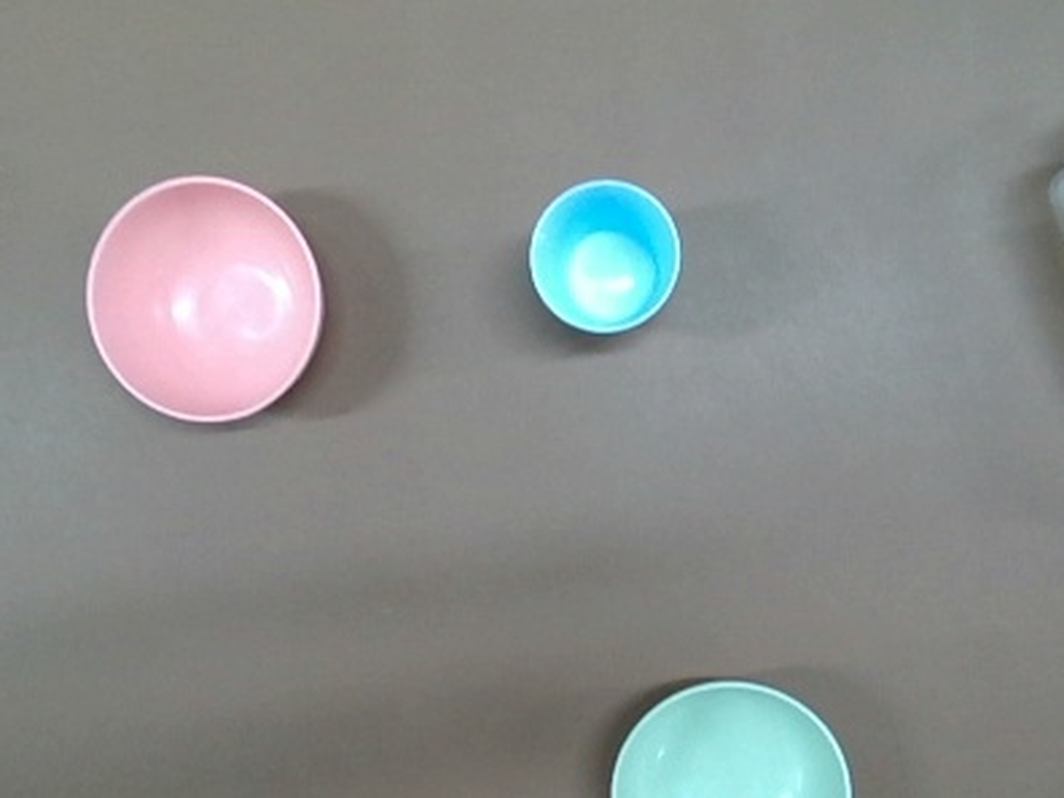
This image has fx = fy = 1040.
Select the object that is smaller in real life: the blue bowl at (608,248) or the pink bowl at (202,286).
The blue bowl
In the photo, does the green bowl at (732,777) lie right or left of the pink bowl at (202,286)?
Right
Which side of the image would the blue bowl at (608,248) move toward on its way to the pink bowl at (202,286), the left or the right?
Left
